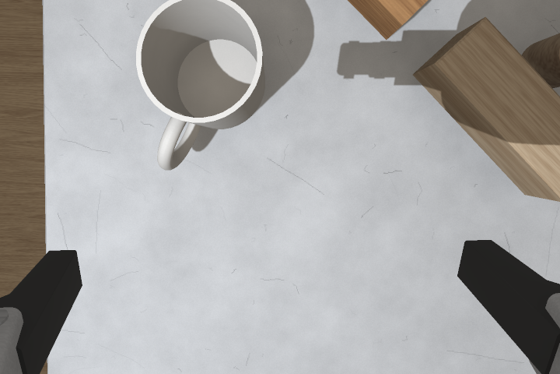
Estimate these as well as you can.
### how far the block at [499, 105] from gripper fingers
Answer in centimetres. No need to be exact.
27 centimetres

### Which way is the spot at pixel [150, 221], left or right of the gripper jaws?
left

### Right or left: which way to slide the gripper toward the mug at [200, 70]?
left

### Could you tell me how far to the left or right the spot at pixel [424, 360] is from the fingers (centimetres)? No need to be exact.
right 15 centimetres

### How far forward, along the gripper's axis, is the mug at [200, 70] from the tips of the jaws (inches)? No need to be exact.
11 inches

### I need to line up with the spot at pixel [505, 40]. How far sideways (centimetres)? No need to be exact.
right 17 centimetres

